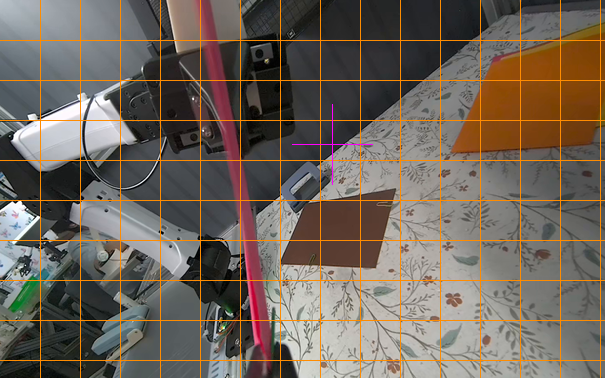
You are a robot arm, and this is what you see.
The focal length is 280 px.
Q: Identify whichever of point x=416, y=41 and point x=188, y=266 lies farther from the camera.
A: point x=416, y=41
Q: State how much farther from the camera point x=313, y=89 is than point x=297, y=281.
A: 0.215 m
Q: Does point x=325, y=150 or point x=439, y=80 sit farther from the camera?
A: point x=325, y=150
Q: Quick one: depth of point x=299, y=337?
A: 0.407 m
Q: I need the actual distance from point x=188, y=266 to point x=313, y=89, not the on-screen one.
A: 0.481 m
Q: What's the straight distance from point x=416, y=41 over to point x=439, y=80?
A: 0.128 m
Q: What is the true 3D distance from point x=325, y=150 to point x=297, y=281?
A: 0.386 m
